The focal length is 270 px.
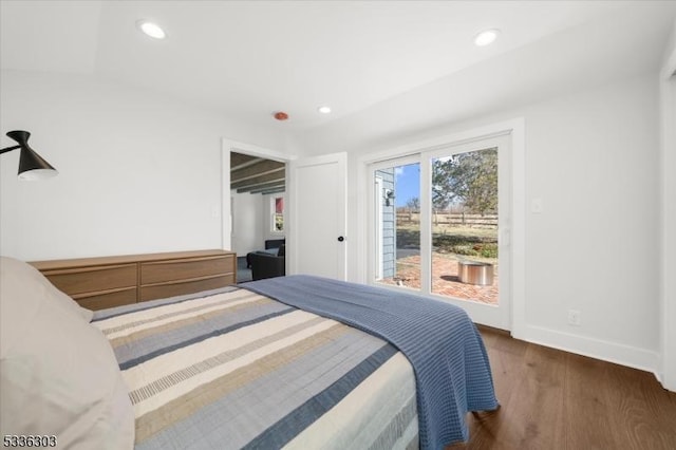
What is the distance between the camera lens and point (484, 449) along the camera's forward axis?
1234 mm

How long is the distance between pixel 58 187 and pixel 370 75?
2.65 metres

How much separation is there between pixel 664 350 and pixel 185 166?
13.2ft

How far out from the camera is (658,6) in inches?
55.8

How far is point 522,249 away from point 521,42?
1599mm

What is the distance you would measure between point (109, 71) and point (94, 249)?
147cm

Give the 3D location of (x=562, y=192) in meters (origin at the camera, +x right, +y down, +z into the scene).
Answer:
(1.83, -0.26, 2.17)

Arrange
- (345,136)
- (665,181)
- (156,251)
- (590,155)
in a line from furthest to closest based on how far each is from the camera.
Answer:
1. (345,136)
2. (156,251)
3. (590,155)
4. (665,181)

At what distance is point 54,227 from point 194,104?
5.33ft

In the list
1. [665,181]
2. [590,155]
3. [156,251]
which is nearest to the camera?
[665,181]

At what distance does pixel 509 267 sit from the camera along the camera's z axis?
8.07ft

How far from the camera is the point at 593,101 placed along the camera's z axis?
2043mm

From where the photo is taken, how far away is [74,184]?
2.16m

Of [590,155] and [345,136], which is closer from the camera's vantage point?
[590,155]

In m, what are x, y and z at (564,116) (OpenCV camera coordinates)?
(1.84, -0.88, 2.15)

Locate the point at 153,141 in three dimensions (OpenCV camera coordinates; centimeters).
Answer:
(-178, -81, 257)

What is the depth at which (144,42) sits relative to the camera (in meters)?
1.81

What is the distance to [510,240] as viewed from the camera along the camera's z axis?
7.97ft

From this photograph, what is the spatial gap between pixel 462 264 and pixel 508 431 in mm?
1683

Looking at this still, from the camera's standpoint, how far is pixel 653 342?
183 cm

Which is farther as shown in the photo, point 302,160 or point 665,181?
point 302,160

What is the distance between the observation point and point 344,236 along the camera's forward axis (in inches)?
123

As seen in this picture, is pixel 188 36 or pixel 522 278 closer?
pixel 188 36
